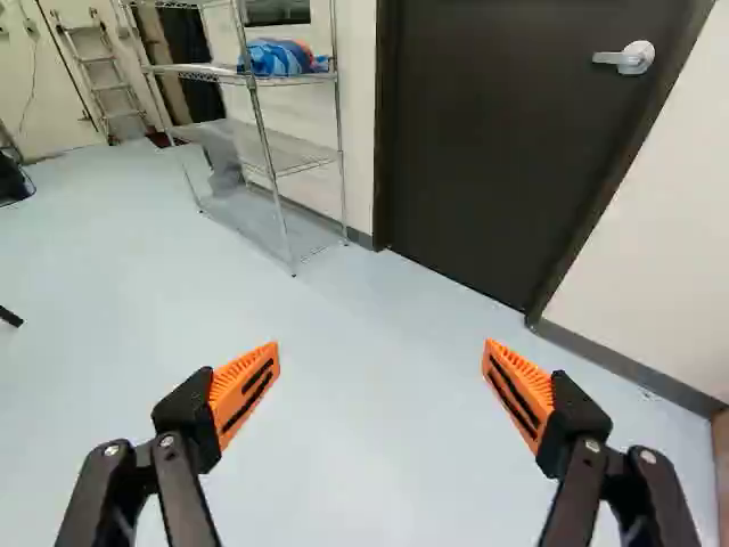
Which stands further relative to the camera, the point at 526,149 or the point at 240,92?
the point at 240,92

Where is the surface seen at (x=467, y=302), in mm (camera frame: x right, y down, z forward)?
(478, 83, 1384)

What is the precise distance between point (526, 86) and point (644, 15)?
30.6 centimetres

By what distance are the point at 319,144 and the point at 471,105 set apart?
2.828 ft

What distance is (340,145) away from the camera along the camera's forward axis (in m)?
1.424

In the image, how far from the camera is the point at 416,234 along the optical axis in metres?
1.538

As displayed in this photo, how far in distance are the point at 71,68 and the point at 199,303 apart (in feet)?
15.166

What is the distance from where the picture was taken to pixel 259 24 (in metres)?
1.341

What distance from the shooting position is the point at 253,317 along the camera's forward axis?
128.7cm

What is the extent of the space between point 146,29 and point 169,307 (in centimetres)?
516.1

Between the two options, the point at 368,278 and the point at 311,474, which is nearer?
the point at 311,474

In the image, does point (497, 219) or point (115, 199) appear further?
point (115, 199)

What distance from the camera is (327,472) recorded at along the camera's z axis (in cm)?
81.4

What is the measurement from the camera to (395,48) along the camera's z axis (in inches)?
43.99

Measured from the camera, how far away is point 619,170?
79.0cm

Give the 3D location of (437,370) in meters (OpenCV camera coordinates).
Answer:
(0.256, 0.341, 1.088)

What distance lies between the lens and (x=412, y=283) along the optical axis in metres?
1.491

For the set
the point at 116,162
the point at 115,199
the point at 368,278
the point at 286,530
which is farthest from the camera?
the point at 116,162

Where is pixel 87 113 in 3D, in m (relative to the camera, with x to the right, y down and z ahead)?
(-3.989, -2.403, 3.634)

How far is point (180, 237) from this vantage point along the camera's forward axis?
1850 millimetres

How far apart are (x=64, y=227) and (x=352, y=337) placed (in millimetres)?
2425

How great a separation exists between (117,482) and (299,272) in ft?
4.930

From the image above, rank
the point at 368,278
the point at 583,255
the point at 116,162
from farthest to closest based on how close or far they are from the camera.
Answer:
the point at 116,162
the point at 368,278
the point at 583,255
